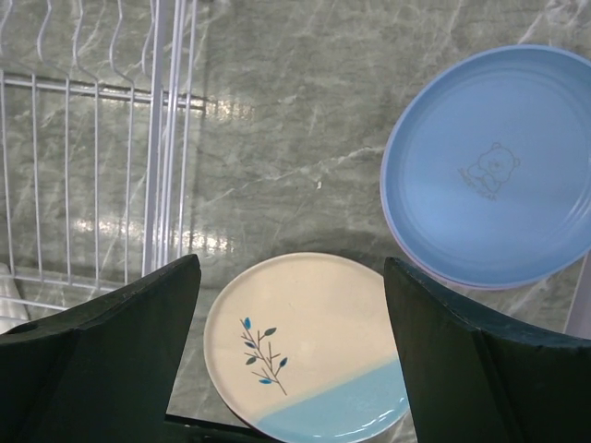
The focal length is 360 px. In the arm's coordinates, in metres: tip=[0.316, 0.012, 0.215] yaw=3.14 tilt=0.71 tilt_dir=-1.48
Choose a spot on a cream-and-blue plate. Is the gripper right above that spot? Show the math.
Cream-and-blue plate: at (302, 362)
Spot straight below the gripper: (317, 203)
Gap right in the image ≈ -0.013 m
Gap up in the image ≈ -0.149 m
Image right, in the arm's axes = (cos(yaw), sin(yaw)) = (cos(3.14), sin(3.14)) = (-1.000, 0.002)
Image up, in the arm's axes = (-sin(yaw), cos(yaw)) = (-0.002, -1.000)
Move = gap right × image right + gap up × image up = -0.013 × (-1.000, 0.002) + (-0.149) × (-0.002, -1.000) = (0.013, 0.149) m
New position = tip + move = (0.316, 0.012) + (0.013, 0.149) = (0.329, 0.161) m
Distance to move = √(0.013² + 0.149²) = 0.150 m
Lined up (within 0.02 m)? 0.150 ≥ 0.02, so no
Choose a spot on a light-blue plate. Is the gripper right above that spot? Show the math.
Light-blue plate: at (485, 184)
Spot straight below the gripper: (317, 203)
Gap right in the image ≈ 0.150 m
Gap up in the image ≈ 0.021 m
Image right, in the arm's axes = (cos(yaw), sin(yaw)) = (cos(3.14), sin(3.14)) = (-1.000, 0.002)
Image up, in the arm's axes = (-sin(yaw), cos(yaw)) = (-0.002, -1.000)
Move = gap right × image right + gap up × image up = 0.150 × (-1.000, 0.002) + 0.021 × (-0.002, -1.000) = (-0.150, -0.021) m
New position = tip + move = (0.316, 0.012) + (-0.150, -0.021) = (0.166, -0.009) m
Distance to move = √((-0.150)² + (-0.021)²) = 0.151 m
Lined up (within 0.02 m)? 0.151 ≥ 0.02, so no
